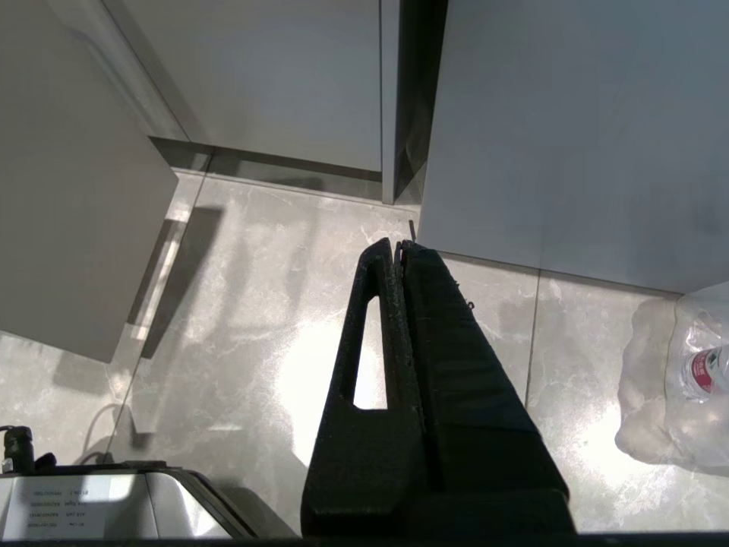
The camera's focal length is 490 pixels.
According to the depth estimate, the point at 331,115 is 64.4cm from the camera.
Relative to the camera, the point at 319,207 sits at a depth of 83.3cm.
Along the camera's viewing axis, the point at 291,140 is 71.5cm out.
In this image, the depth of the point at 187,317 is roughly 78.1cm.
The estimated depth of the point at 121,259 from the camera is 64.3cm.
